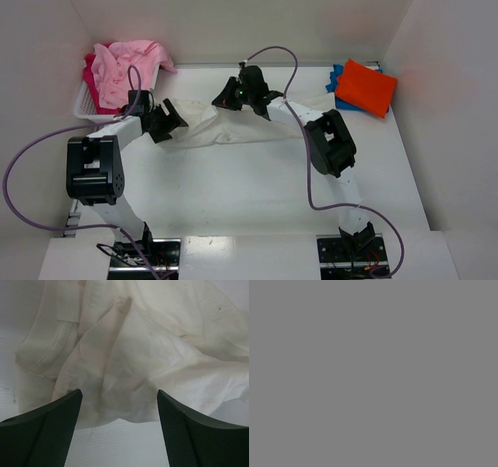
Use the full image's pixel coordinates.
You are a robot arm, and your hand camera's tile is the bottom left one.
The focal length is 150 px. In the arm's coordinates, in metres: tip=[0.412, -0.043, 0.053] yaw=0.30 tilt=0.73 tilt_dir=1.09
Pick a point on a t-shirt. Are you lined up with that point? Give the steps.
T-shirt: at (148, 358)
Going straight down, the gripper lands at: (116, 390)
Offset right in the picture ~ 0.034 m
Offset up in the picture ~ 0.029 m
Picture right, in the arm's axes = (cos(yaw), sin(yaw)) = (cos(0.30), sin(0.30)) = (0.955, 0.296)
Picture up, in the arm's axes = (-sin(yaw), cos(yaw)) = (-0.296, 0.955)
Move = offset right * picture right + offset up * picture up = 0.034 * (0.955, 0.296) + 0.029 * (-0.296, 0.955) = (0.024, 0.038) m
Target = tip + move = (0.412, -0.043) + (0.024, 0.038) = (0.436, -0.005) m
Distance to move = sqrt(0.024**2 + 0.038**2) = 0.045 m
Lined up (within 0.02 m)? 0.045 >= 0.02, so no
